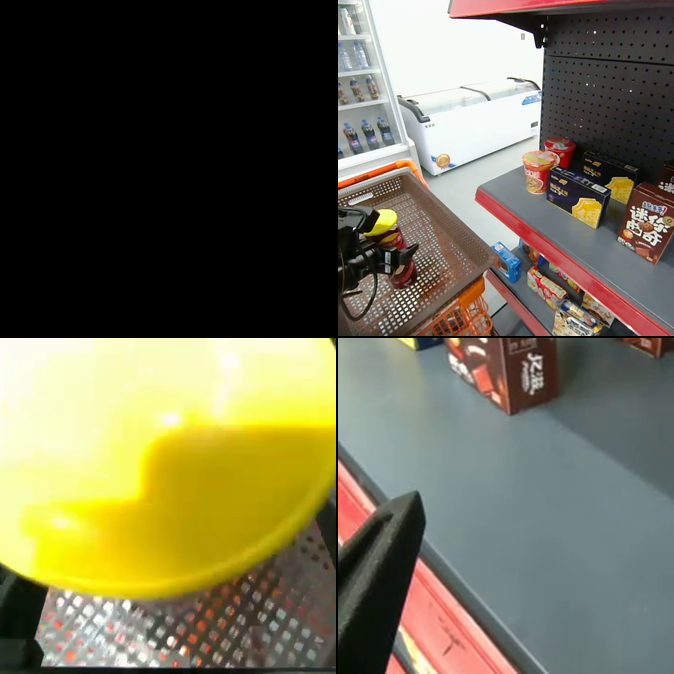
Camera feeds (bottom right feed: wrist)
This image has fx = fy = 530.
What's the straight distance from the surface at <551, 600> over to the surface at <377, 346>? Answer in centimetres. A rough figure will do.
32
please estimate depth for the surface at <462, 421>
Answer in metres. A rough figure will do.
0.39
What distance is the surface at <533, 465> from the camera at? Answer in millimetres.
345
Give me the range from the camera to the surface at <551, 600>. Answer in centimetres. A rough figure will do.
27
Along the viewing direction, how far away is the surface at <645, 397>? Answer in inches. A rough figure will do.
15
